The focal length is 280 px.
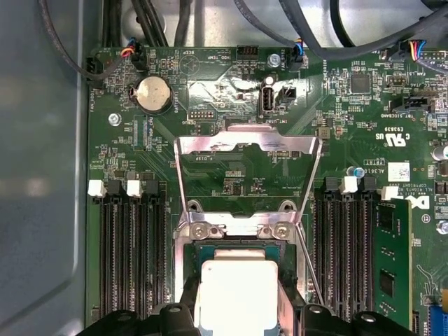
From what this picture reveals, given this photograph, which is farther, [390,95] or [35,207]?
[390,95]

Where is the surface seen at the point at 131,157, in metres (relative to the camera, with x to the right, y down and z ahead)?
(-0.054, -0.008, 0.165)

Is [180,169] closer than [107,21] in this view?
Yes

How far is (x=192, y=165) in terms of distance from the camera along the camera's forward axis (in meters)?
0.165

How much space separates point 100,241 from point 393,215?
0.531 feet

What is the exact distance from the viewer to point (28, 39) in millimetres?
119

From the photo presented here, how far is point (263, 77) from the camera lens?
166 mm

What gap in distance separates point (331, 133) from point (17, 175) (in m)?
0.160

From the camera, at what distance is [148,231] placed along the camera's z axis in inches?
6.34

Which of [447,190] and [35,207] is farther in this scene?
[447,190]

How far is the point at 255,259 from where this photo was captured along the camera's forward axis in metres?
0.152

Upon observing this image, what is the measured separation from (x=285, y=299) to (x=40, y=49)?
0.541 feet

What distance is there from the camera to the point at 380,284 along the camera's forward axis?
0.151m

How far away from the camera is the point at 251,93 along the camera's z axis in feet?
0.543

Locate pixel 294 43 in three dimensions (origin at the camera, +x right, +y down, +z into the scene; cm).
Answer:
(3.6, -6.6, 14.1)

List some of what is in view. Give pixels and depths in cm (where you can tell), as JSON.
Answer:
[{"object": "raised load plate", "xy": [244, 141]}, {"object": "cpu", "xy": [234, 287], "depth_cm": 14.8}]

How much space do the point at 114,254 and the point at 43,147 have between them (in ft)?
0.232

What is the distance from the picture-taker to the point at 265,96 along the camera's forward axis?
155mm
